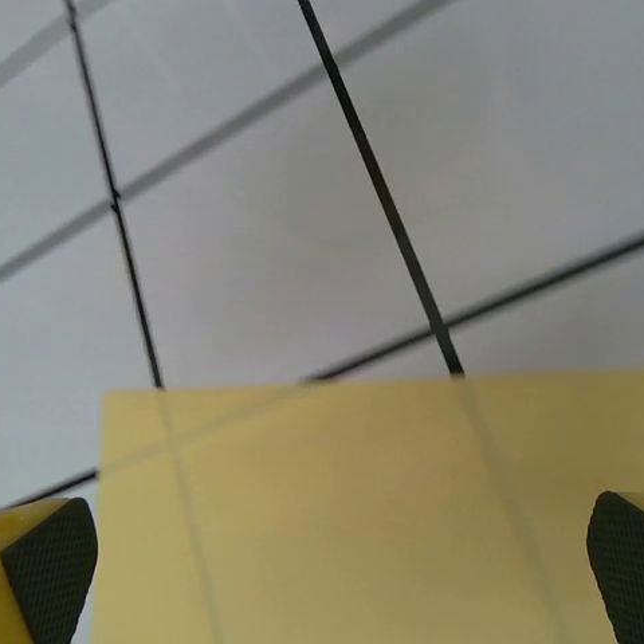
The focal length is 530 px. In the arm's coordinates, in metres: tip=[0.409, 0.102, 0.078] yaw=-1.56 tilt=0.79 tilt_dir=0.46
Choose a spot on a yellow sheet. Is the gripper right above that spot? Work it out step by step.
Yellow sheet: pixel (349, 513)
Where the gripper would land: (428, 495)
Offset right in the image ≈ -0.023 m
Offset up in the image ≈ -0.006 m
Image right, in the arm's axes = (cos(yaw), sin(yaw)) = (cos(-1.56), sin(-1.56)) = (0.011, -1.000)
Image up, in the arm's axes = (-sin(yaw), cos(yaw)) = (1.000, 0.011)
Move = offset right * image right + offset up * image up = -0.023 * (0.011, -1.000) + (-0.006) * (1.000, 0.011) = (-0.006, 0.023) m
Target = tip + move = (0.409, 0.102) + (-0.006, 0.023) = (0.403, 0.125) m
Distance to move = sqrt((-0.006)^2 + 0.023^2) = 0.024 m
Lined up (within 0.02 m)? 0.024 >= 0.02, so no
